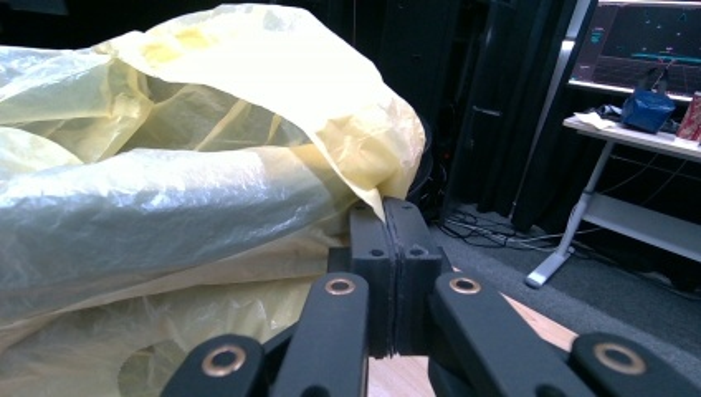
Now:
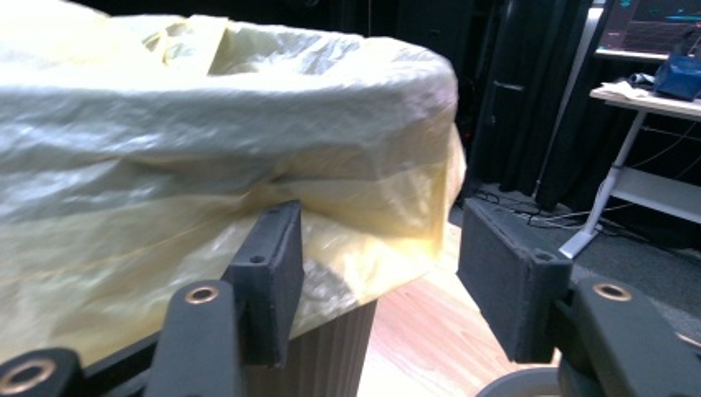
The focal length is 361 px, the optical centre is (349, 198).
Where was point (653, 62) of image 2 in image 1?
[620, 94]
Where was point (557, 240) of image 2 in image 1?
[532, 262]
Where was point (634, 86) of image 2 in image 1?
[603, 117]
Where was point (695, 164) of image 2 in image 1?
[658, 192]
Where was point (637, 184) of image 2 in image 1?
[606, 209]
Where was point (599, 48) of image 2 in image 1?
[571, 79]
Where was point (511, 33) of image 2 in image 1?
[490, 61]
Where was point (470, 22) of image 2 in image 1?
[451, 48]
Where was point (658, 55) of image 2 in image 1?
[625, 88]
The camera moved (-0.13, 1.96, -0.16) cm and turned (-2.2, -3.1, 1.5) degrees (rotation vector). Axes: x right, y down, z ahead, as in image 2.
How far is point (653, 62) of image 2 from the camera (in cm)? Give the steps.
Same point in image 1: (620, 94)
Lens distortion: small
With the camera's turn undone = (620, 94) rotated by (2.2, 3.1, -1.5) degrees = (652, 66)
Shift in y = 66 - 62 = 4 px, too small to triangulate
Depth by eye ≈ 145.4 cm
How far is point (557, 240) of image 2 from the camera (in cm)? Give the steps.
Same point in image 1: (532, 262)
Lens distortion: small
With the camera's turn undone = (532, 262) rotated by (2.2, 3.1, -1.5) degrees = (558, 244)
Shift in y = 244 - 240 = 4 px, too small to triangulate
Depth by eye ≈ 178.3 cm
